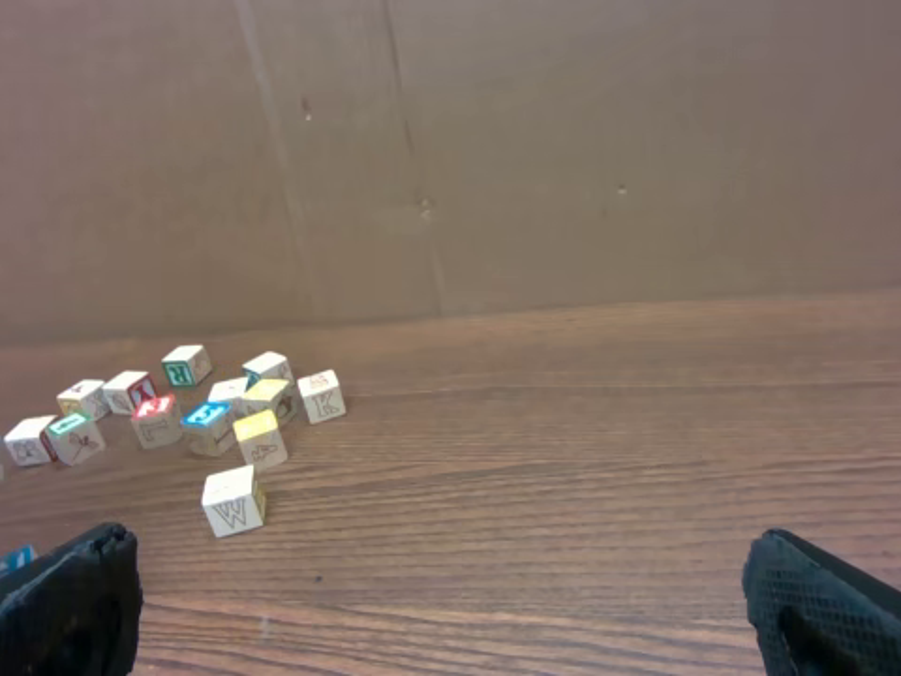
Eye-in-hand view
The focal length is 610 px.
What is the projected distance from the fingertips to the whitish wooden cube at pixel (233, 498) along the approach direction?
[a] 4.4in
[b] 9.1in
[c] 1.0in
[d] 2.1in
[b] 9.1in
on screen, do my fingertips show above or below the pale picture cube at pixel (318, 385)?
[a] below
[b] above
[a] below
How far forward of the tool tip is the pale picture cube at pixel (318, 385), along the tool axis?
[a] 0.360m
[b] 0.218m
[a] 0.360m
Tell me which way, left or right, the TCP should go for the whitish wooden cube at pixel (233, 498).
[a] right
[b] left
[b] left
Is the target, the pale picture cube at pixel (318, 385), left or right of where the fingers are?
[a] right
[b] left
[b] left
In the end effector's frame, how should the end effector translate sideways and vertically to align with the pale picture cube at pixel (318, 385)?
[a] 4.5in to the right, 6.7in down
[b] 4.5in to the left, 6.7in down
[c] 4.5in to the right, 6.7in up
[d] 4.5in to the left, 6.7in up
[b] 4.5in to the left, 6.7in down
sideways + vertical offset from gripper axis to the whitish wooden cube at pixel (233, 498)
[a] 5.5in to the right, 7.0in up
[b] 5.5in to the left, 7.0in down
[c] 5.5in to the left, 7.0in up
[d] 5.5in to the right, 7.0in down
[b] 5.5in to the left, 7.0in down
